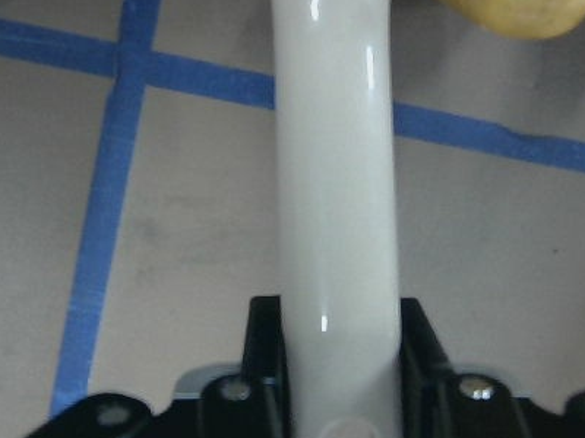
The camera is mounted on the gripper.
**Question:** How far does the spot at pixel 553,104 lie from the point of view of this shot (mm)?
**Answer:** It's 216 mm away.

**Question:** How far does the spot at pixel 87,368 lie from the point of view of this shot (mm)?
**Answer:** It's 210 mm away.

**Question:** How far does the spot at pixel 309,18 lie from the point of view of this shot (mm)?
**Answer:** It's 134 mm away.

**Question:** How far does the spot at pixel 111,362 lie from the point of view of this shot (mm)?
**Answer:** It's 211 mm away.

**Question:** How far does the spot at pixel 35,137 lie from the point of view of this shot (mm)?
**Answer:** It's 189 mm away.

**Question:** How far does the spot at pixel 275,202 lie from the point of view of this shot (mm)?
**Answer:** It's 207 mm away.

